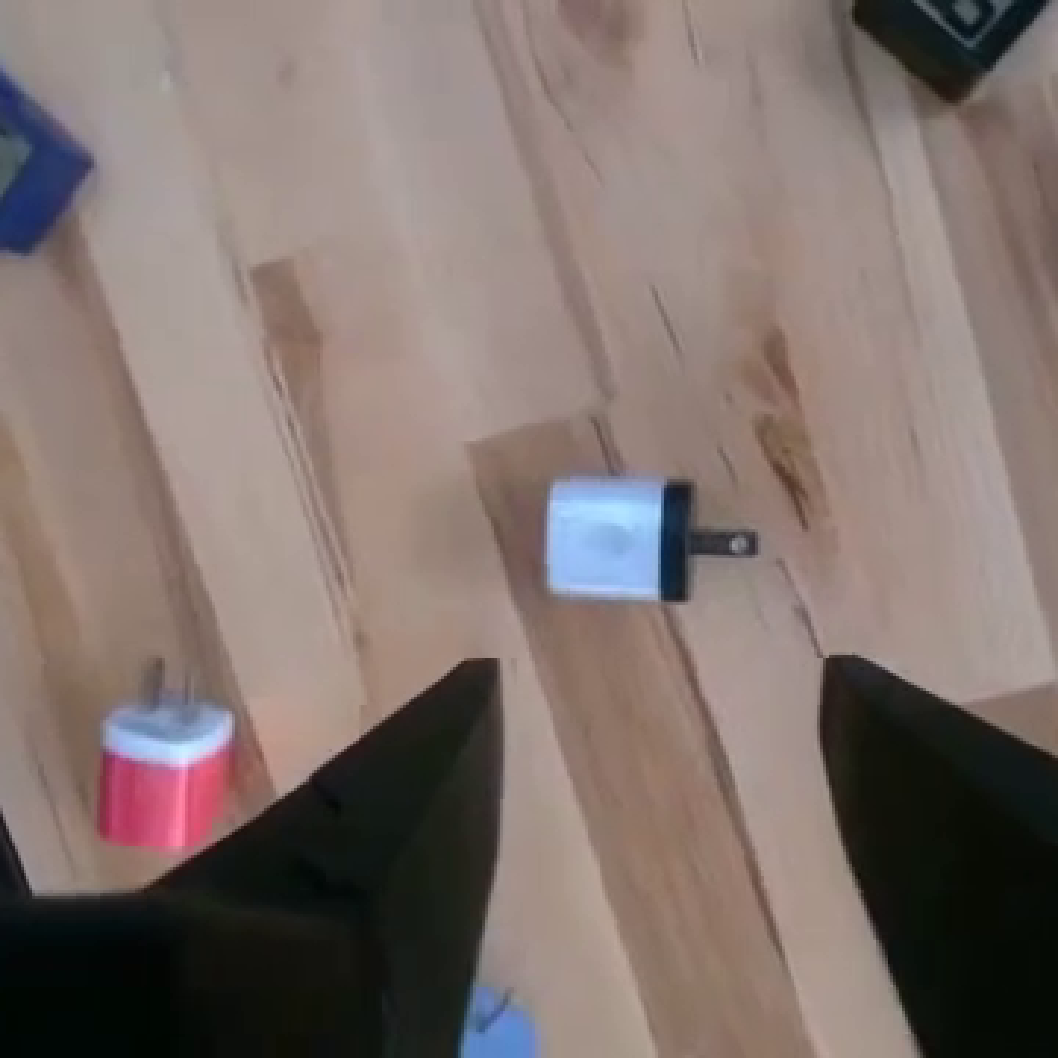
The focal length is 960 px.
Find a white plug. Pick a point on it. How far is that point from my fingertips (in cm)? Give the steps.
Where the fingertips would meet: pixel (681, 691), depth ≈ 10.9 cm
White plug: pixel (621, 545), depth ≈ 22.5 cm
Forward = object depth - fingertip depth = 22.5 - 10.9 = 11.6 cm
Right of the fingertips ≈ -0.3 cm
Down from the fingertips ≈ -1.5 cm
Total distance = √(forward² + right² + down²) = √(11.6² + (-0.3)² + (-1.5)²) = 11.7 cm
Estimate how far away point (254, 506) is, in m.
0.271
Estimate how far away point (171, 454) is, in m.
0.273
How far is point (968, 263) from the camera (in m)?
0.232
